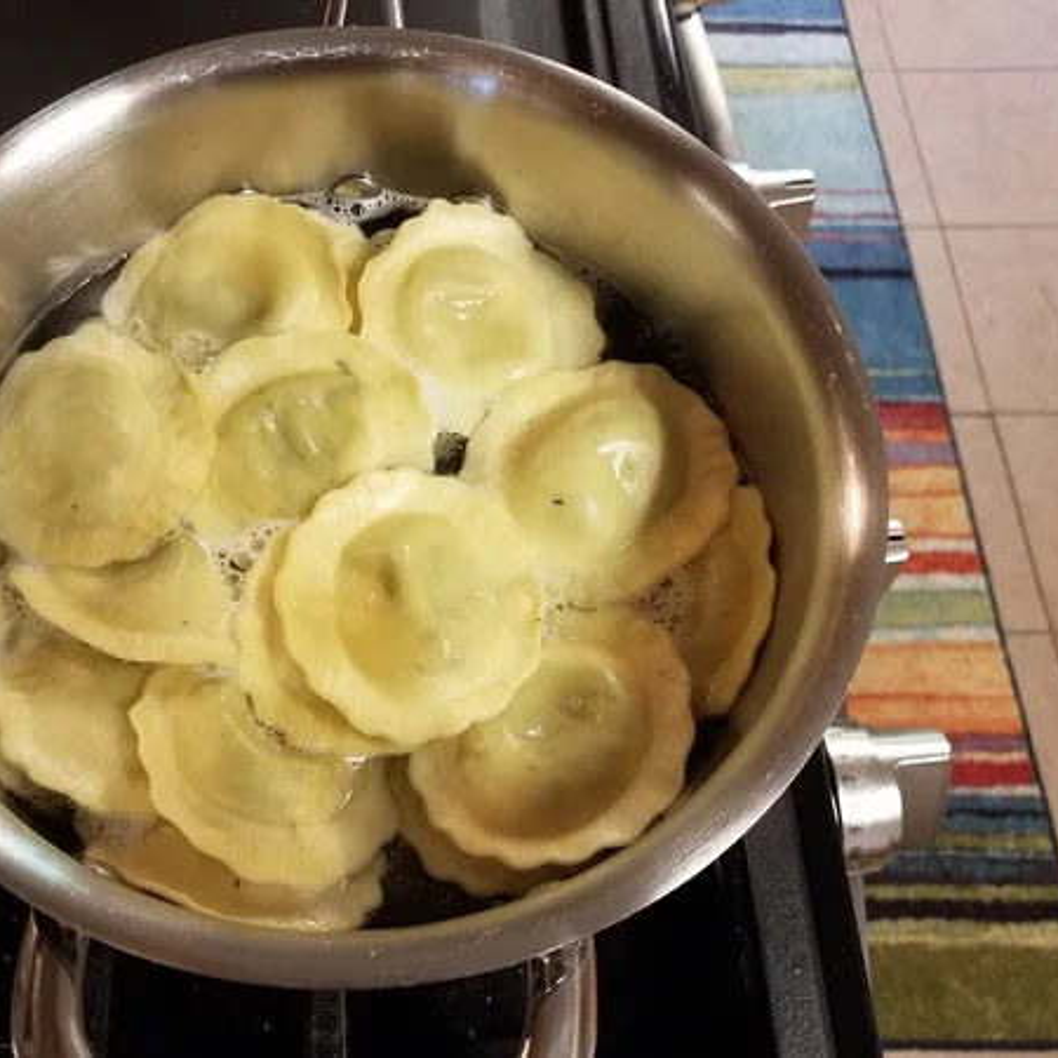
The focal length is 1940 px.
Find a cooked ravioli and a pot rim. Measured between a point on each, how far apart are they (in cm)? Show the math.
Cooked ravioli: at (229, 889), depth ≈ 46.7 cm
Pot rim: at (236, 939), depth ≈ 41.1 cm
Offset in the image plane ≈ 0.5 cm
Depth offset = 46.7 - 41.1 = 5.6 cm
Straight-line distance = √(offset in the image plane² + depth offset²) = √(0.5² + 5.6²) = 5.6 cm
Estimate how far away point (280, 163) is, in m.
0.55
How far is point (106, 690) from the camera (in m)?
0.49
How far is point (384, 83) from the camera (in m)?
0.52
